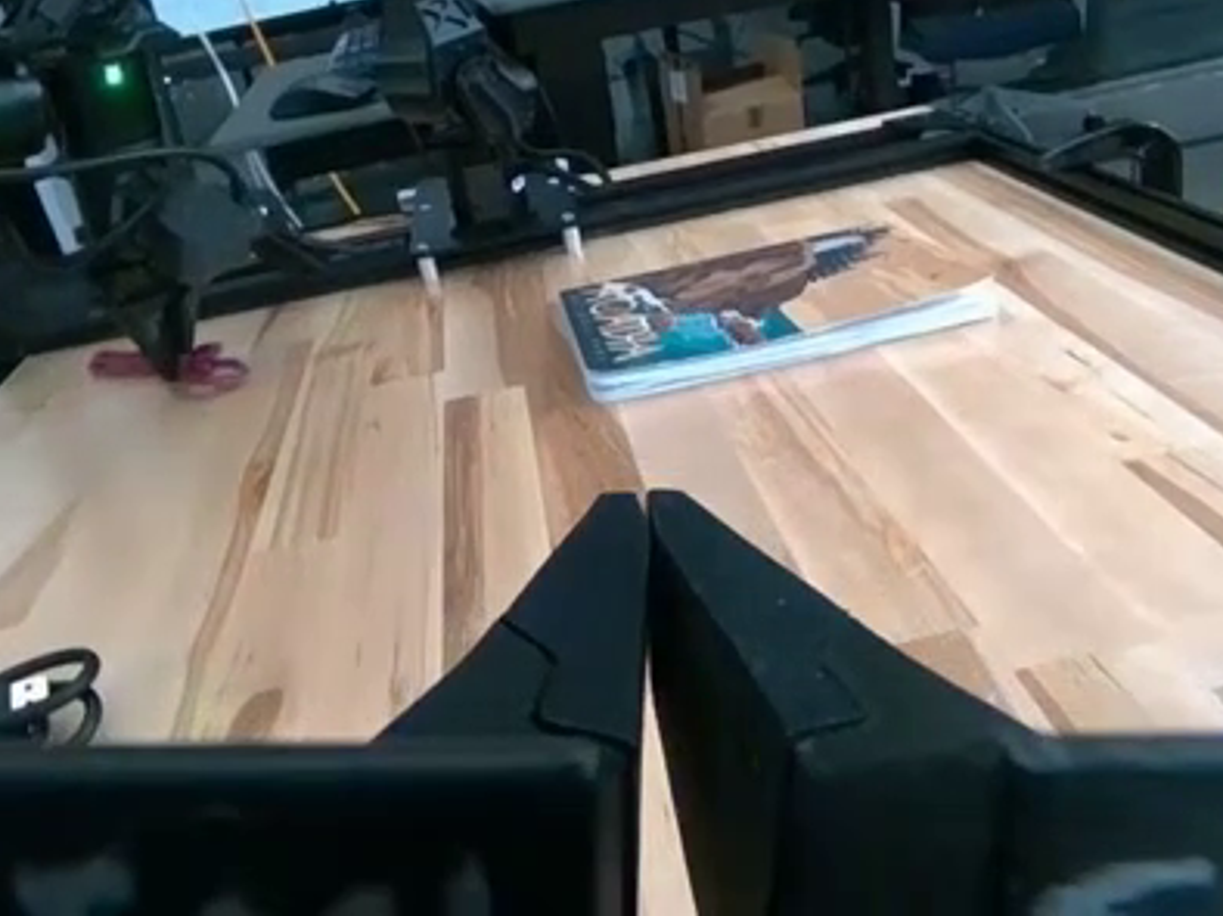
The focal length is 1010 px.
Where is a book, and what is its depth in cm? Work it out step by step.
Location: (780, 305)
Edges: (574, 350), (972, 262)
Size in pixels = √((972 − 574)² + (350 − 262)²) = 408 px
Actual size ≈ 23.0 cm
Depth = focal length × actual size ÷ size in pixels = 1010 × 23.0 ÷ 408 = 56.9 cm
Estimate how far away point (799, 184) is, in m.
0.743
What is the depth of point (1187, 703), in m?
0.282
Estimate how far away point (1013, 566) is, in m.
0.345
